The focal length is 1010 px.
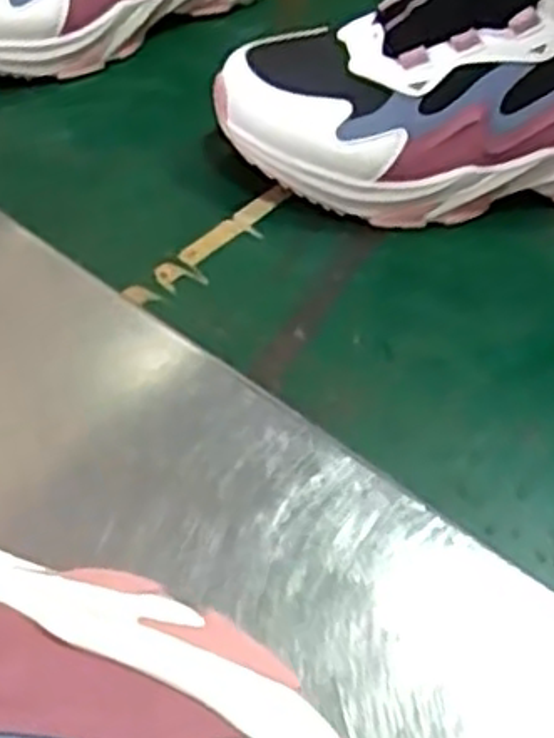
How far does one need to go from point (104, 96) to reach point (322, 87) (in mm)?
168

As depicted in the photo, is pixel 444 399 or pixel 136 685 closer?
pixel 136 685

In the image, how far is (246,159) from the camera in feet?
1.70

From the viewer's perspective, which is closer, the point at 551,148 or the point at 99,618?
the point at 99,618

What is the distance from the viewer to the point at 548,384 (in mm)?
457

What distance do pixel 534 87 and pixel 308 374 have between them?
0.603 ft

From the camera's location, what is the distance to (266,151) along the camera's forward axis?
0.51m

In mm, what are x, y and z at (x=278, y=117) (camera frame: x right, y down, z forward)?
(1, -123, 504)

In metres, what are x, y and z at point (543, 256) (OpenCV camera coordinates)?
(0.136, -0.057, 0.524)

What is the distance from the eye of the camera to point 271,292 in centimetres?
48.2

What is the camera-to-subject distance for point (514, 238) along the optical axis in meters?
0.53

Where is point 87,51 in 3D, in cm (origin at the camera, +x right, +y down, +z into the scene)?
(-10.8, -18.1, 58.1)

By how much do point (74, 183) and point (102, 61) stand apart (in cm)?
8.8

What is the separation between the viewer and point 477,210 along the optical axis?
53.2 cm

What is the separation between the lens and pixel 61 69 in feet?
1.89

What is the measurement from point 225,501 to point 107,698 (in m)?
0.17

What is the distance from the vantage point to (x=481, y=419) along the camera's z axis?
444 mm

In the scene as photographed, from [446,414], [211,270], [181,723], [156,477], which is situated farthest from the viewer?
[211,270]

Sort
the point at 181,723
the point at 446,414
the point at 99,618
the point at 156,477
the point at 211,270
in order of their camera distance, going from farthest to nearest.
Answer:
1. the point at 211,270
2. the point at 446,414
3. the point at 156,477
4. the point at 99,618
5. the point at 181,723

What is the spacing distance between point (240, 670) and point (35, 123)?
43.2 cm

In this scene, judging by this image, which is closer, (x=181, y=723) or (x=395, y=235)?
(x=181, y=723)

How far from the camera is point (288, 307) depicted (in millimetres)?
477

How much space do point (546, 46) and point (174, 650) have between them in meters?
0.38
